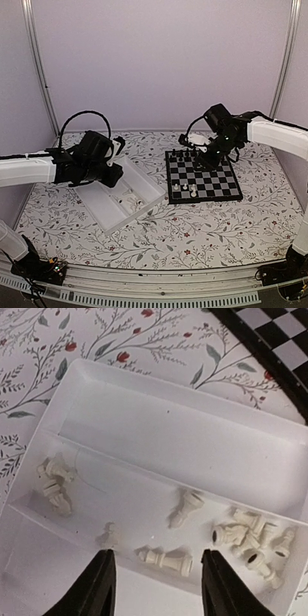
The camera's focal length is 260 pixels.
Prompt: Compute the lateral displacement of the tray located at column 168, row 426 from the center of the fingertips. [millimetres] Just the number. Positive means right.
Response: 9

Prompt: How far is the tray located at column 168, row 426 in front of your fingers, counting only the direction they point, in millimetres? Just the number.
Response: 165

